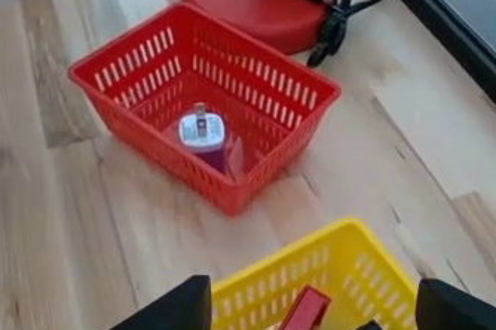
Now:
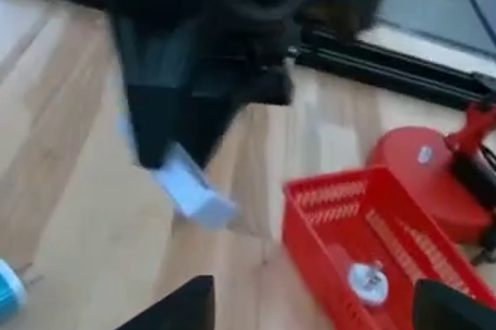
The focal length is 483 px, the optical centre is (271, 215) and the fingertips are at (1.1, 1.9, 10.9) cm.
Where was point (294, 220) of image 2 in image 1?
[104, 106]
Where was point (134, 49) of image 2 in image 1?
out of view
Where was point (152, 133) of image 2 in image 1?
out of view
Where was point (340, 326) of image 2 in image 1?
[196, 185]
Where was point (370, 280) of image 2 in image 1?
[201, 125]
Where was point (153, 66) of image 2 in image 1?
out of view
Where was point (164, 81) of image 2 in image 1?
out of view
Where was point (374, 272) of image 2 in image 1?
[203, 116]
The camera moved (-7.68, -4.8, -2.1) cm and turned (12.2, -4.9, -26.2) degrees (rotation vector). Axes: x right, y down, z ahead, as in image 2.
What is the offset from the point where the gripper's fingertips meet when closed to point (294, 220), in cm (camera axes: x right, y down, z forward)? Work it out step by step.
In image 1: (104, 106)
Lens distortion: small
Corrected for the turn = (104, 106) rotated by (-12.2, 4.9, 26.2) degrees = (192, 159)
Shift in x = 192 - 294 = -102 px
Pixels from centre = 192 - 271 = -79 px
Depth = (focal length · move right - pixels from centre · move ahead) / shift = (483 · (-7.68) - (-79) · (-2.1)) / (-102) = (-3709.44 - 165.9) / (-102) = -3875.34 / (-102) = 38.0 cm
Right of the camera = (x - centre x) · depth / focal length = (294 - 271) · 38.0 / 483 = 1.8 cm
Down from the camera = (y - centre y) · depth / focal length = (220 - 215) · 38.0 / 483 = 0.4 cm
Offset = (right, down, depth) - fingertips = (1.8, 0.4, 38.0) - (1.1, 1.9, 10.9) = (0.7, -1.5, 27.1) cm
Between the fingers? no
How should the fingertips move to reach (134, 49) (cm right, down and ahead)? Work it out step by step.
In image 1: out of view, so can't triangulate
Estimated depth ≈ 20.9 cm
Right of the camera = (x - centre x) · depth / focal length = (134 - 271) · 20.9 / 483 = -5.9 cm
Down from the camera = (y - centre y) · depth / focal length = (49 - 215) · 20.9 / 483 = -7.2 cm
Offset = (right, down, depth) - fingertips = (-5.9, -7.2, 20.9) - (1.1, 1.9, 10.9) = (-7.0, -9.1, 10.0) cm
Between the fingers? no
